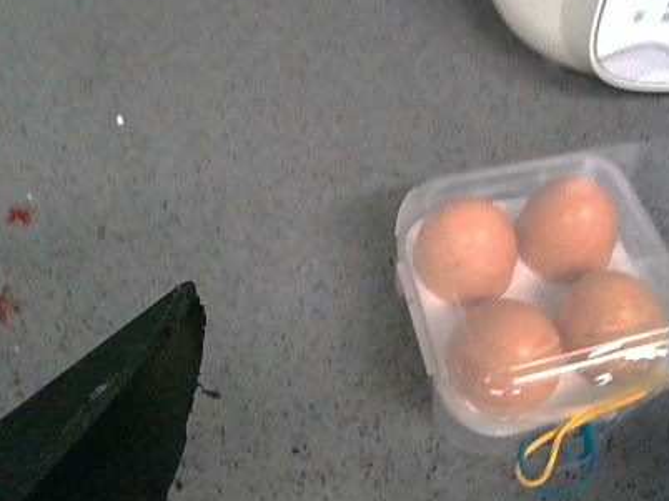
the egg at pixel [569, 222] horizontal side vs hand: right
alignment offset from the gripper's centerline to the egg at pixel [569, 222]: 5 cm right, 8 cm down
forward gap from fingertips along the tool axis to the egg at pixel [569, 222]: 14 cm
